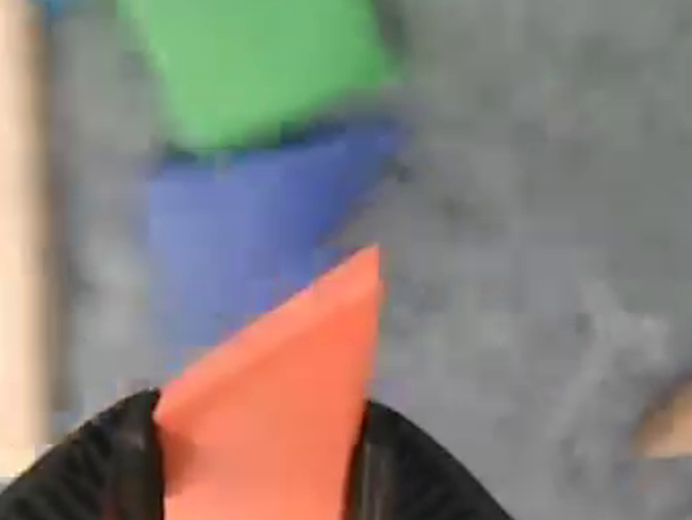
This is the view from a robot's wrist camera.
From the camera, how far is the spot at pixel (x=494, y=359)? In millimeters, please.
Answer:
174
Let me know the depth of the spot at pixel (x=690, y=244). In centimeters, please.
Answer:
16.8
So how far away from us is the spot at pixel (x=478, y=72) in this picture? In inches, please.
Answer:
6.1
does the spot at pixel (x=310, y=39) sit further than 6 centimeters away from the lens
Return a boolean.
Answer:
true
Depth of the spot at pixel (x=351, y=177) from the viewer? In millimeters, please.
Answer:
155
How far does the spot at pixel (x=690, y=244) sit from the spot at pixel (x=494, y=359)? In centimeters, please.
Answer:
3.9
